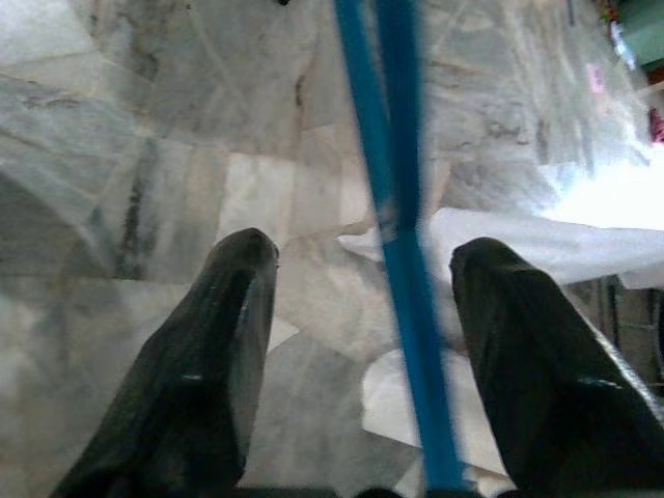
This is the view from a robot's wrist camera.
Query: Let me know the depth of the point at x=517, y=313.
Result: Approx. 66 millimeters
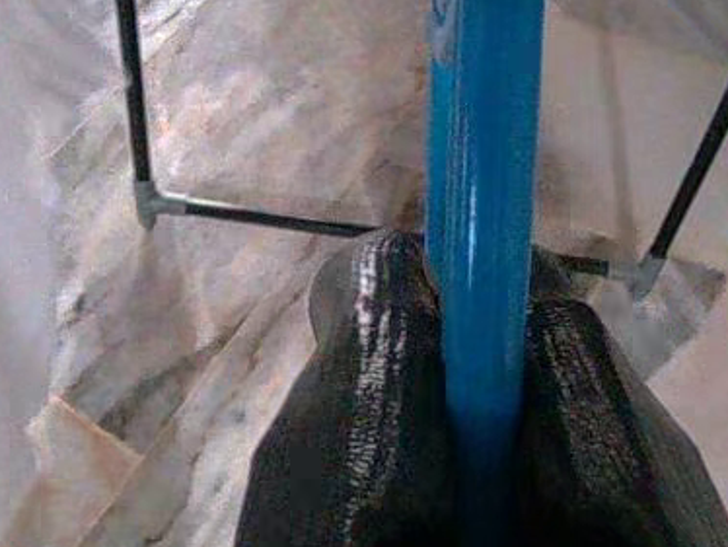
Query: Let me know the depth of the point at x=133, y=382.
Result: Approx. 817 millimeters
